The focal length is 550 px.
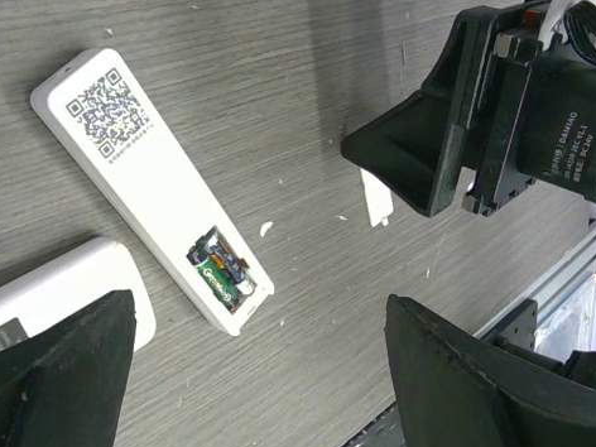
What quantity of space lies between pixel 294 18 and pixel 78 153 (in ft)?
0.47

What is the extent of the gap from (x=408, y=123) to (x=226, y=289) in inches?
5.09

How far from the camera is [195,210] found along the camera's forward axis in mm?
245

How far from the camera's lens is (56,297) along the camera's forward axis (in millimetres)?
207

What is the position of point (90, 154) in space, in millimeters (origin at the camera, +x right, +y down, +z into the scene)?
(-80, -26, 205)

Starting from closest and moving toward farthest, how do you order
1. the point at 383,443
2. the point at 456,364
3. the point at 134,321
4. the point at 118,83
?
the point at 456,364 → the point at 134,321 → the point at 118,83 → the point at 383,443

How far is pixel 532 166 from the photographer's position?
0.853ft

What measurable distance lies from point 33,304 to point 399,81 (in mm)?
266

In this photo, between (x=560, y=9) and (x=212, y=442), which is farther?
(x=212, y=442)

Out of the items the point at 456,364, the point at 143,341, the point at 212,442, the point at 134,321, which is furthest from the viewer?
the point at 212,442

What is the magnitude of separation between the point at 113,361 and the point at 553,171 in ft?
0.69

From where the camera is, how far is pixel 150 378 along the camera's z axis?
0.887ft

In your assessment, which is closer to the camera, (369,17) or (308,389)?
(369,17)

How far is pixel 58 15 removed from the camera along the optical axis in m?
0.21

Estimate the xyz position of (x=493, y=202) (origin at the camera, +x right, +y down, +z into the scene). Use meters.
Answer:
(0.094, -0.010, 0.270)

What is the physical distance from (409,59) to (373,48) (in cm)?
4.0

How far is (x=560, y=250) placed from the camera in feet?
2.10

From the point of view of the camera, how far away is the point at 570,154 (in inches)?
9.65

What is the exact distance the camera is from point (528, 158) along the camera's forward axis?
0.26m

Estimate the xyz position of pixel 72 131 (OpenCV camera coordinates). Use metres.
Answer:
(-0.084, -0.034, 0.199)

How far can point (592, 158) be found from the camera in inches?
9.47

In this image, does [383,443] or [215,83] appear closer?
[215,83]

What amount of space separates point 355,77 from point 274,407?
21.1 cm
